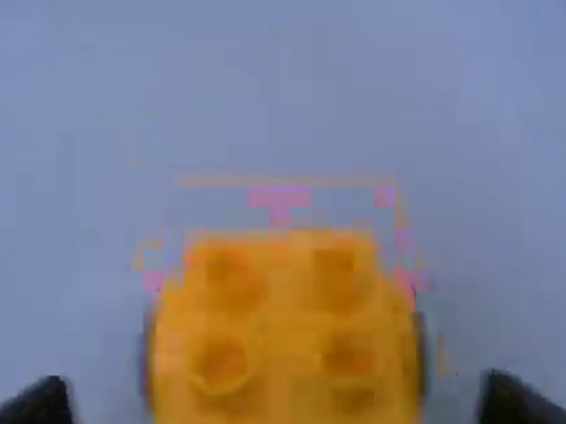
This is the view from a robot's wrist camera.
How far is the blue tray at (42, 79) from the fingertips, broken down into sideways, up-down and forward-back? Use cm. Roughly is fine. Write numbers in words. left: eight centimetres, up: four centimetres, forward: eleven centimetres
